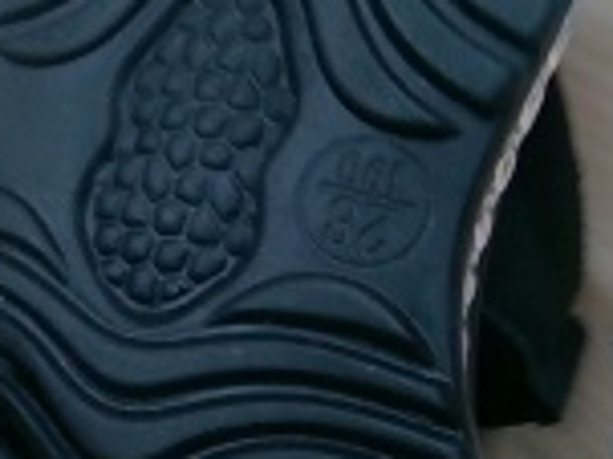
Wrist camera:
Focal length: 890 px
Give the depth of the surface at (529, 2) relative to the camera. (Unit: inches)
approx. 4.2 in
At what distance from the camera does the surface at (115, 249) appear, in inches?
approx. 4.4 in
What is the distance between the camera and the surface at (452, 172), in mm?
approx. 107 mm
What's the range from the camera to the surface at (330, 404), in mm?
approx. 103 mm
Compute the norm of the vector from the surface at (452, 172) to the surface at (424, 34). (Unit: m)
approx. 0.017 m
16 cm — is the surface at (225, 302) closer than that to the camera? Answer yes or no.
yes
